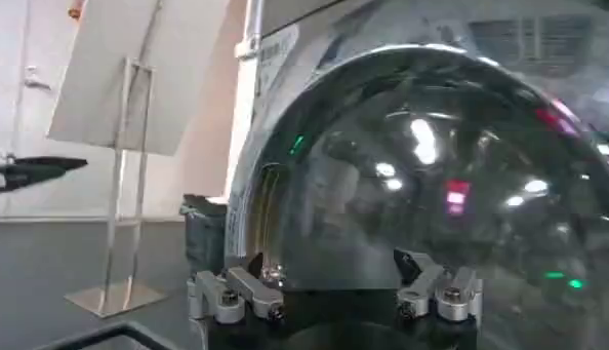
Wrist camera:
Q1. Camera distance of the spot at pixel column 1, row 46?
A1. The depth of the spot at pixel column 1, row 46 is 9.1 feet.

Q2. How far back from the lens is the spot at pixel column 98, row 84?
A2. The estimated depth of the spot at pixel column 98, row 84 from the camera is 4.8 feet.

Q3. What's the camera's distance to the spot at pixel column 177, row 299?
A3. The spot at pixel column 177, row 299 lies at roughly 5.5 feet from the camera.

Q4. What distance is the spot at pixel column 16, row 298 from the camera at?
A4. The estimated depth of the spot at pixel column 16, row 298 from the camera is 4.8 feet.

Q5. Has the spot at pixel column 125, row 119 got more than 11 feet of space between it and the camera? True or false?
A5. false

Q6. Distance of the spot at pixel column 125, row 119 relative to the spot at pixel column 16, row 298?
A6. The spot at pixel column 125, row 119 lies at a distance from the spot at pixel column 16, row 298 of about 2.9 feet.

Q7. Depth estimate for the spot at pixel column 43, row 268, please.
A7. Measured from the camera, the spot at pixel column 43, row 268 is 6.1 feet away.

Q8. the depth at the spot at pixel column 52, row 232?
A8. From the viewpoint of this photo, the spot at pixel column 52, row 232 is 8.6 feet away.

